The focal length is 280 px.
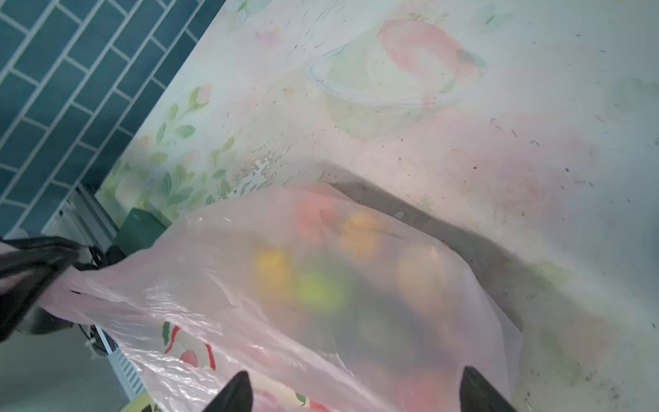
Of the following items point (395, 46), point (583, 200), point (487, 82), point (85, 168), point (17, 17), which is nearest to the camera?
point (583, 200)

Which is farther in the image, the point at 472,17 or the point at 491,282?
the point at 472,17

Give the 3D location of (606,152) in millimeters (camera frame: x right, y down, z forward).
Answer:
(301, -55, 283)

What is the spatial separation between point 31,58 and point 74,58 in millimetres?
55

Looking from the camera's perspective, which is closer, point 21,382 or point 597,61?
point 597,61

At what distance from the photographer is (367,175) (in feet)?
1.263

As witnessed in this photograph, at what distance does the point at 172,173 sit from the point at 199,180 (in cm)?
7.1

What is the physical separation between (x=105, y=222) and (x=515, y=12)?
764 mm

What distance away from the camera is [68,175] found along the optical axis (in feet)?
2.055

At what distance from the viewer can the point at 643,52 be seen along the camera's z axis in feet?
0.974

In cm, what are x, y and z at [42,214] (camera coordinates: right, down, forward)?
(-59.0, 1.9, 62.3)

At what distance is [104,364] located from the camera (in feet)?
1.558

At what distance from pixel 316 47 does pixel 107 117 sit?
0.469 metres

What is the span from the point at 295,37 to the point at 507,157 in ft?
1.318

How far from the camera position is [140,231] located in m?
0.499

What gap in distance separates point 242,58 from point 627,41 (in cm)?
56.8

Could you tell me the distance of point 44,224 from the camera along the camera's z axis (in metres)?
0.634

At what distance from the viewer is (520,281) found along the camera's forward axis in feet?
0.919

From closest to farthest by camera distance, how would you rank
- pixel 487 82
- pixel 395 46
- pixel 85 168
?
pixel 487 82
pixel 395 46
pixel 85 168

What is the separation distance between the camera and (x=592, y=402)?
0.230 meters

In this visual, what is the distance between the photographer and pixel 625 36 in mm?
309

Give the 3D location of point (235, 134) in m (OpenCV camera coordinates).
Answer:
(-0.161, -0.113, 0.506)

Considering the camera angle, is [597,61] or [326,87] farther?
[326,87]
